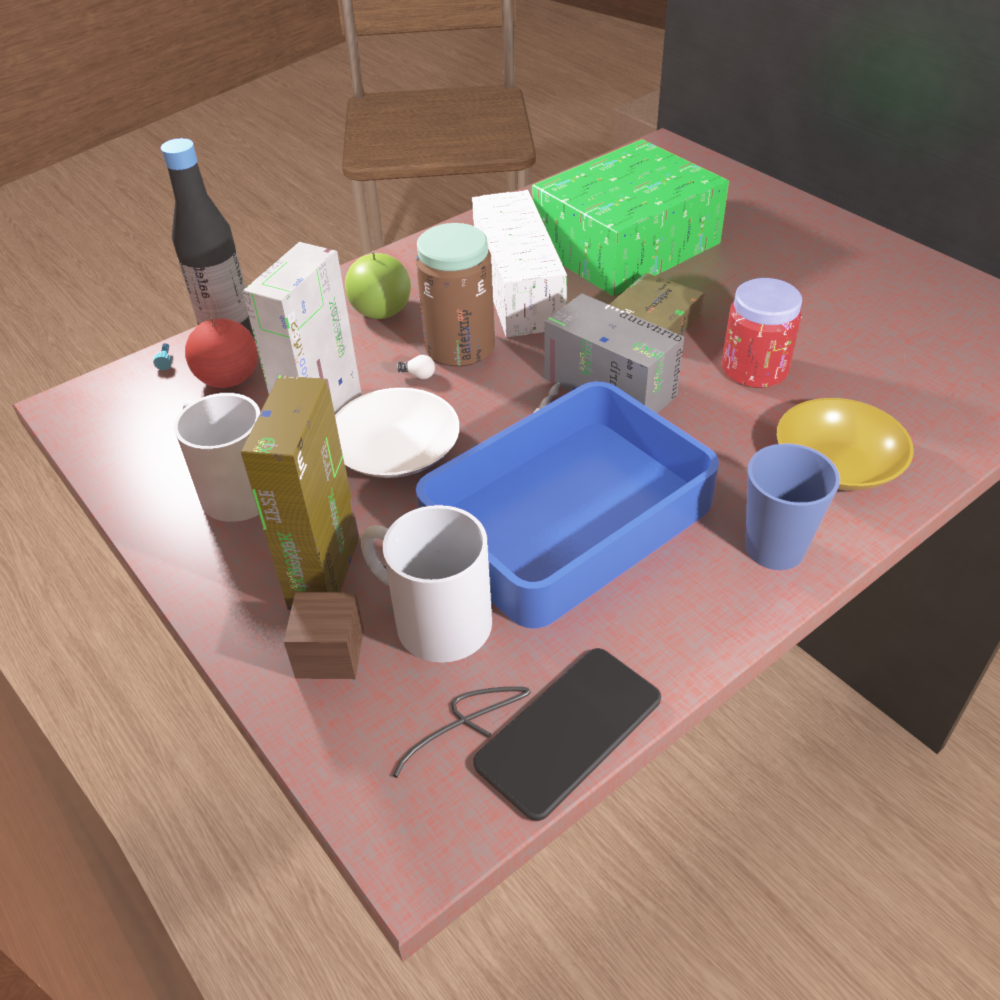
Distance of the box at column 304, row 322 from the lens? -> approximately 877 mm
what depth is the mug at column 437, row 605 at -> approximately 732 mm
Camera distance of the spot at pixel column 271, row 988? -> approximately 1396 mm
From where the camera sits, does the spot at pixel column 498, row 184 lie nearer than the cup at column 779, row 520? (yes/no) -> no
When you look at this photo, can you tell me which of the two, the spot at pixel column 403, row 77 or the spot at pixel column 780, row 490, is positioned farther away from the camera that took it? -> the spot at pixel column 403, row 77
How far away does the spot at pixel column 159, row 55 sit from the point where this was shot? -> approximately 3370 mm
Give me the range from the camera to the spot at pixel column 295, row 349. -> approximately 876 mm
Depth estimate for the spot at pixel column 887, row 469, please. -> approximately 906 mm
